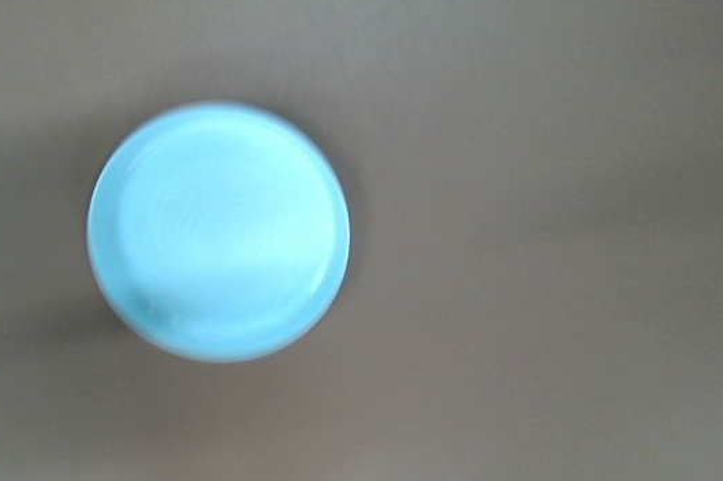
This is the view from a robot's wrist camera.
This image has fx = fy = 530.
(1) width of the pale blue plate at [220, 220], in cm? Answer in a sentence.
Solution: The estimated width of the pale blue plate at [220, 220] is 18.5 centimetres.
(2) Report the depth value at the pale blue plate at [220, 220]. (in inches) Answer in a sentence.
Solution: From the viewpoint of this photo, the pale blue plate at [220, 220] is 15.0 inches away.
